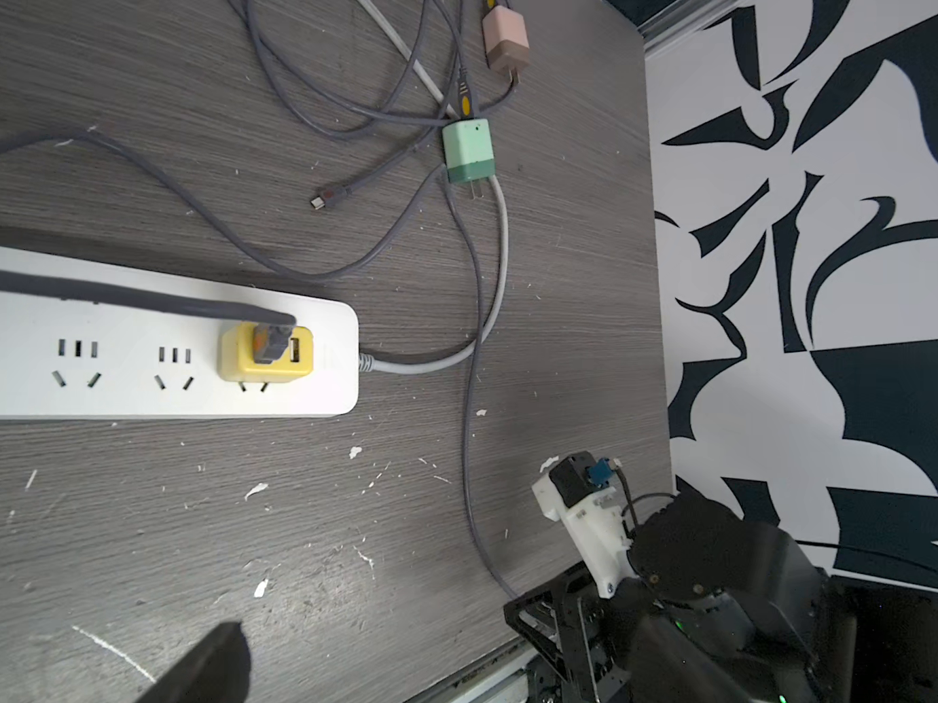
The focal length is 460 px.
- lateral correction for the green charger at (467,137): Right.
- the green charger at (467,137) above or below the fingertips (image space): Above.
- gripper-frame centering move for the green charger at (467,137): Right by 0.032m and up by 0.095m.
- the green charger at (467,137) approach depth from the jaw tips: 0.389m.
